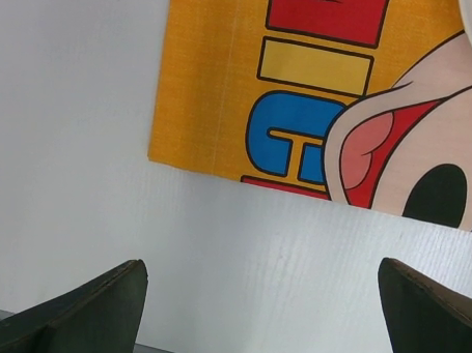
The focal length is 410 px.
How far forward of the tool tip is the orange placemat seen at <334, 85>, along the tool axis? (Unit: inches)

6.3

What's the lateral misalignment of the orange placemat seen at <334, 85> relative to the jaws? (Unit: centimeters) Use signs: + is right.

4.8

